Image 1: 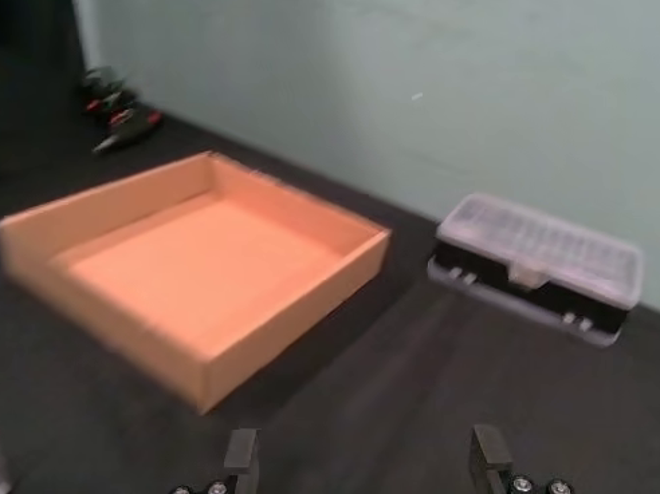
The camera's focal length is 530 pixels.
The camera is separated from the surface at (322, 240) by 46.9 cm.
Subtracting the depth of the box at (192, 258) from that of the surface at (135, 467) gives -16.4 cm.
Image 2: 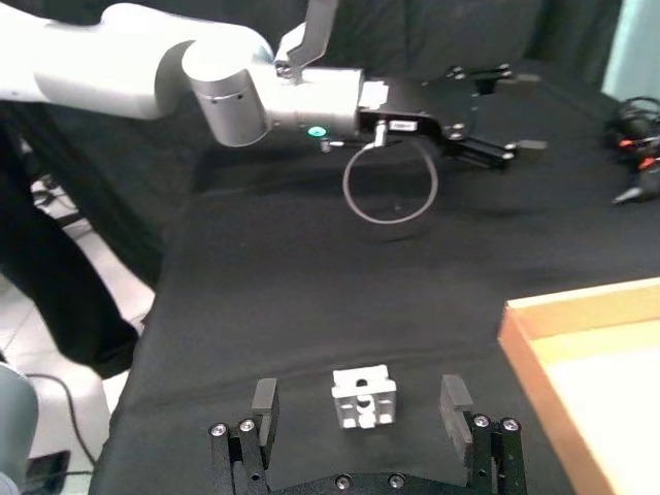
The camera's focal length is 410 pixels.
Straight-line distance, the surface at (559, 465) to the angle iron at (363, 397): 11.6 cm.
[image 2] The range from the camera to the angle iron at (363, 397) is 22.7 cm.
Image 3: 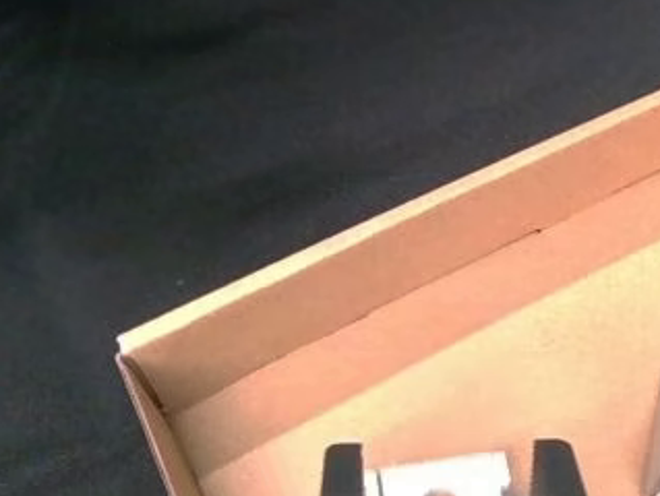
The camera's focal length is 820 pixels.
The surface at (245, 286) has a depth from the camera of 22.2 cm.
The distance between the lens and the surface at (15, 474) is 23.9 cm.
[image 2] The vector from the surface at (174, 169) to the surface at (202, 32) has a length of 62.2 cm.
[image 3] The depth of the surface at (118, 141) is 30.4 cm.
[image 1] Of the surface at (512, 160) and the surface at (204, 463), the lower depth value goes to the surface at (204, 463).
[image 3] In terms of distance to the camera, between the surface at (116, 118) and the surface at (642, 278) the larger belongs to the surface at (116, 118).
